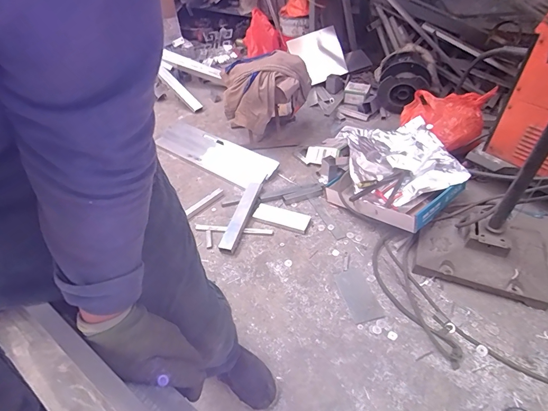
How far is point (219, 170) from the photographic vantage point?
1.542 metres

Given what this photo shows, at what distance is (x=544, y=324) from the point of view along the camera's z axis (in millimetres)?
982

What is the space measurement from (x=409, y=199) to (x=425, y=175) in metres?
0.115

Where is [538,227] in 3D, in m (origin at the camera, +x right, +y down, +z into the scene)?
(0.916, 0.077, 1.186)

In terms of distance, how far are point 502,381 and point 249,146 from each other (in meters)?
1.251

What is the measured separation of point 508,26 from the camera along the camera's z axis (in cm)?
186.3

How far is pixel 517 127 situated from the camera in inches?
48.43

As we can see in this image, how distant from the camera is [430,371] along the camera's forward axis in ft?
2.967

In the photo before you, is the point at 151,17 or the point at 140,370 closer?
the point at 151,17

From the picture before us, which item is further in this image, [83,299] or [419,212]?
[419,212]

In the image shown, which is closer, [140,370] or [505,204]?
[140,370]

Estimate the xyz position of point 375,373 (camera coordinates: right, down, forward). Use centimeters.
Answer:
(27.0, 44.8, 91.3)

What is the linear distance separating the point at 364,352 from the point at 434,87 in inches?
56.15

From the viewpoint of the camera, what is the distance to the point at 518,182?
908 millimetres

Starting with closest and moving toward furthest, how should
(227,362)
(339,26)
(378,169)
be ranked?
(227,362)
(378,169)
(339,26)

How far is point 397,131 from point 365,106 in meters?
0.376

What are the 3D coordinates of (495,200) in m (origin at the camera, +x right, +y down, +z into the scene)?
(0.727, -0.016, 1.123)

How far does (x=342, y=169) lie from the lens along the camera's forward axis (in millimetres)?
1490

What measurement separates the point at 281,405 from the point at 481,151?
1180 mm

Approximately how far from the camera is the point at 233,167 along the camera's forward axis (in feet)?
5.057

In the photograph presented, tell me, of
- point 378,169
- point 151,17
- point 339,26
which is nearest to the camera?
point 151,17

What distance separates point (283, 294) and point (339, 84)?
4.603ft

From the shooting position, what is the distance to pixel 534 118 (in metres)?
1.154
